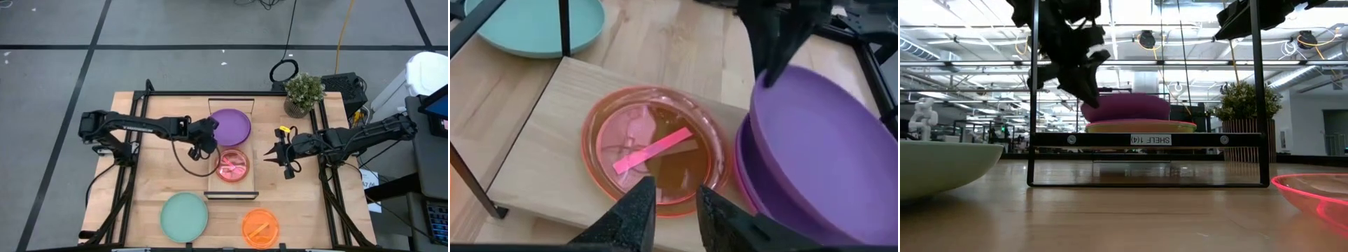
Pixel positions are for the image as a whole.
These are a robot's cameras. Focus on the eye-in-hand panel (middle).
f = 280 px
<question>Determine whether the large purple plate at [834, 146] is within 47 cm of the end-effector fingertips.</question>
<answer>Yes</answer>
